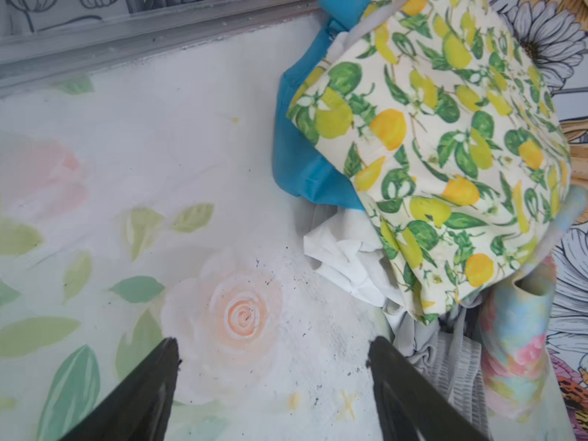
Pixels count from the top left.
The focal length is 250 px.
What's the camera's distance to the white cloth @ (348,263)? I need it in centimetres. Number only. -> 19.9
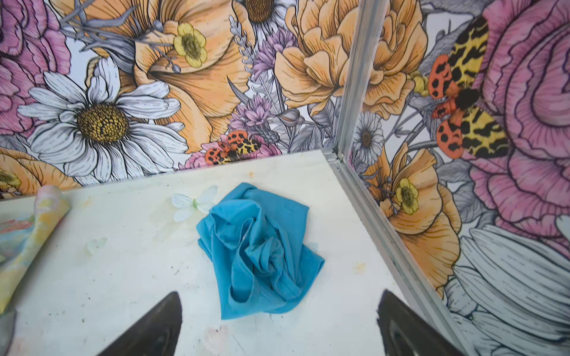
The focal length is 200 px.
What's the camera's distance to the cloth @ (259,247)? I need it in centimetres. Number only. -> 26.9
